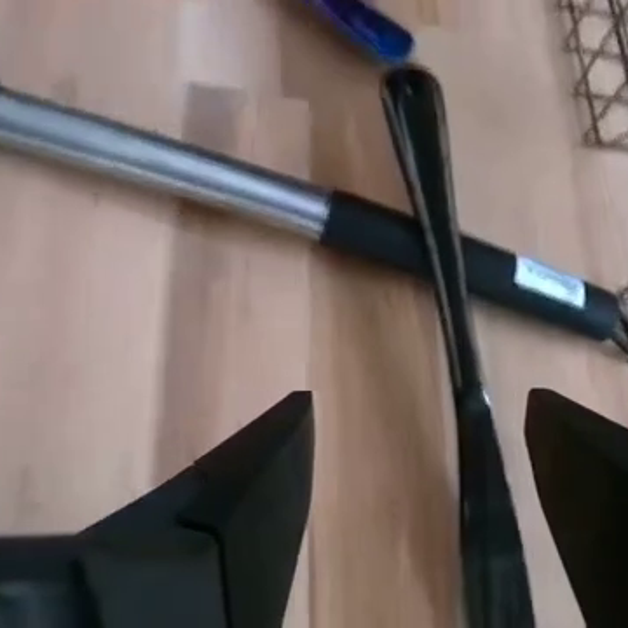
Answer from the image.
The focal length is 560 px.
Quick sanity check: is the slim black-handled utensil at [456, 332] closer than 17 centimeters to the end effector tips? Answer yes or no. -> yes
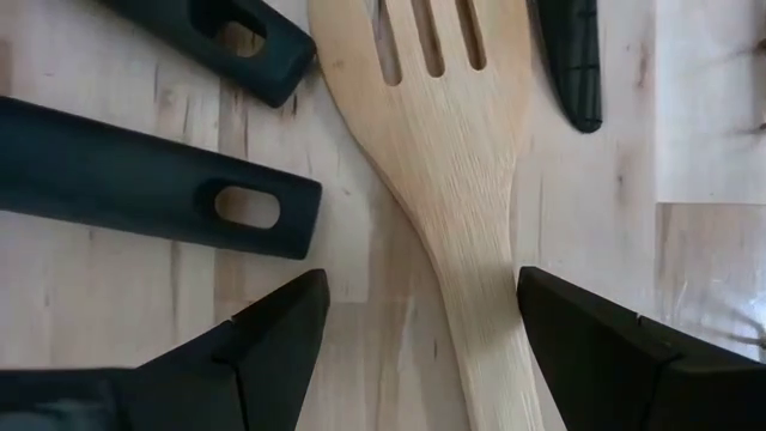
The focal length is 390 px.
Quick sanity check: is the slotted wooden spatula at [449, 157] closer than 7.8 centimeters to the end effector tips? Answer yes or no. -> yes
